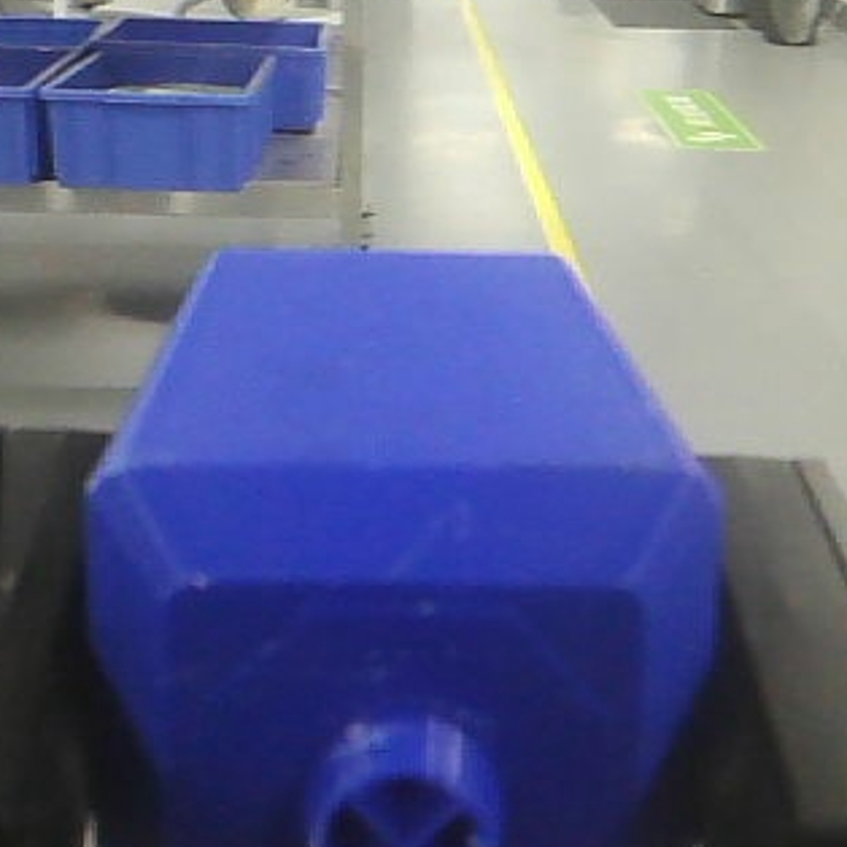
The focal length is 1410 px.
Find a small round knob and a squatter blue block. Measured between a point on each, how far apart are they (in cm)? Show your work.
Small round knob: at (405, 834), depth ~ 8.2 cm
Squatter blue block: at (392, 441), depth ~ 9.1 cm
Offset in the image plane ~ 2.1 cm
Depth offset = 9.1 - 8.2 = 0.9 cm
Distance = sqrt(offset in the image plane**2 + depth offset**2) = sqrt(2.1**2 + 0.9**2) = 2.3 cm
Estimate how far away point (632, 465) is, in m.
0.088
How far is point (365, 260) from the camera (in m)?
0.126
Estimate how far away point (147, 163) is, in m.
2.207
